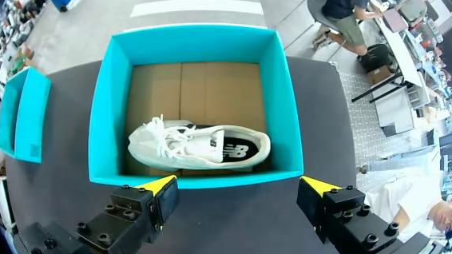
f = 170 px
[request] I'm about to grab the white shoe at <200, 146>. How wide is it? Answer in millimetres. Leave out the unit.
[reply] 72
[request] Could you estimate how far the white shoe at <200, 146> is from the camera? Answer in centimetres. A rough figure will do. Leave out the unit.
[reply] 28
